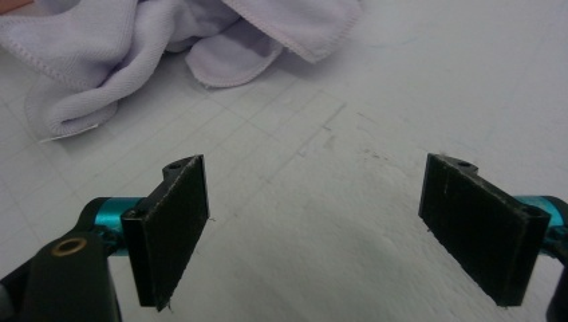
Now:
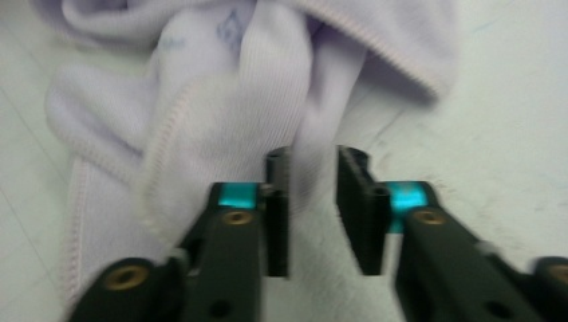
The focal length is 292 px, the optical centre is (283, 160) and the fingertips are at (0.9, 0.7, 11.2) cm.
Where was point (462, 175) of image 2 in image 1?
[394, 147]
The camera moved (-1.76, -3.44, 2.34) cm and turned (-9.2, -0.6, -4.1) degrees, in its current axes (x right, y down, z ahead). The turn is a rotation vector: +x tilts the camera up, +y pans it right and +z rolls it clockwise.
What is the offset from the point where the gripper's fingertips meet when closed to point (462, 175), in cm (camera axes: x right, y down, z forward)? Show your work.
Same point in image 1: (394, 147)
Lens distortion: small
Corrected for the turn = (394, 147) rotated by (9.2, 0.6, 4.1) degrees = (402, 108)
Disparity in y = 108 − 175 = -67 px
Pixels from centre = 108 − 160 = -52 px
Depth = (focal length × move down − pixels from centre × move ahead) / disparity = (292 × (-3.44) − (-52) × 2.34) / (-67) = (-1004.48 − (-121.68)) / (-67) = -882.8 / (-67) = 13.2 cm
Right of the camera = (x − centre x) × depth / focal length = (462 − 283) × 13.2 / 292 = 8.1 cm
Down from the camera = (y − centre y) × depth / focal length = (175 − 160) × 13.2 / 292 = 0.7 cm
From the fingertips = (right, down, depth) − fingertips = (8.1, 0.7, 13.2) − (0.9, 0.7, 11.2) = (7.2, 0.0, 2.0) cm
If I closed now, would that point be between the fingertips? no
